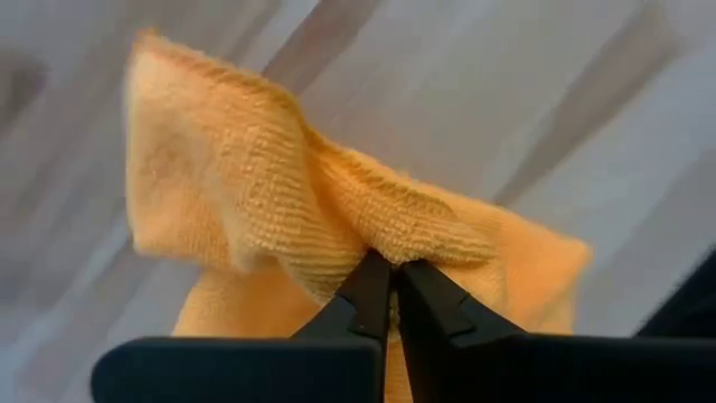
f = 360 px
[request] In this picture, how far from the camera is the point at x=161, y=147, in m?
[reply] From where the picture was taken, the point at x=161, y=147 is about 0.100 m away.
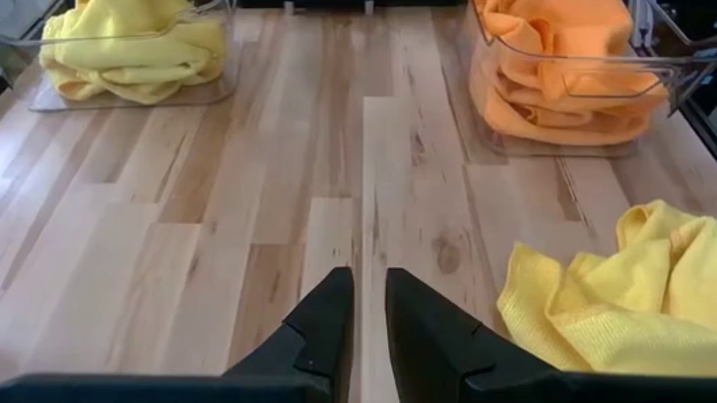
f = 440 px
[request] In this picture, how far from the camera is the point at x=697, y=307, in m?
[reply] From where the picture was taken, the point at x=697, y=307 is about 0.266 m away.
